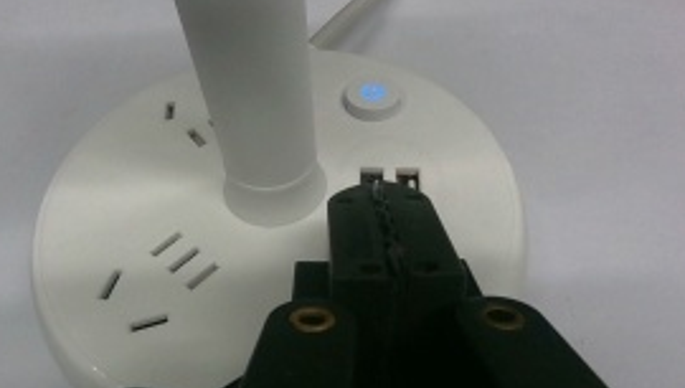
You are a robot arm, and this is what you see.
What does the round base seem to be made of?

The round base seems to be made of plastic.

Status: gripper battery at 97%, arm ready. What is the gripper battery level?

97%

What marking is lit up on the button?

A power symbol

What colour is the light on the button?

The light on the button is blue.

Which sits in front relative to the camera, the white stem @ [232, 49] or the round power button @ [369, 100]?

white stem

